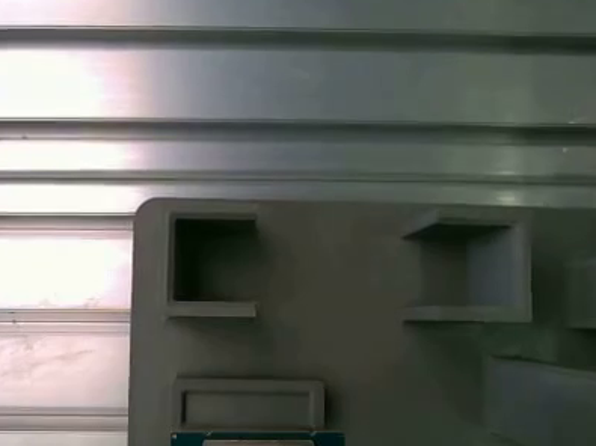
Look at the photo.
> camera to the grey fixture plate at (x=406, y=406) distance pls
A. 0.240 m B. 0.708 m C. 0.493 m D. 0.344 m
A.
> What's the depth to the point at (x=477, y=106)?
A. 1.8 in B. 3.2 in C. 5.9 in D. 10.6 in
D.
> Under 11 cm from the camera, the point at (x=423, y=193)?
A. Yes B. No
B.
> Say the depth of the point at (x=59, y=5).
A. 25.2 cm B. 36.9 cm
A.
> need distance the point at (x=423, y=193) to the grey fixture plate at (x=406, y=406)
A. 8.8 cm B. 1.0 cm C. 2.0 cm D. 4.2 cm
A.
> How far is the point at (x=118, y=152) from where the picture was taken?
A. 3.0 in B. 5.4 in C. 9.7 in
C.
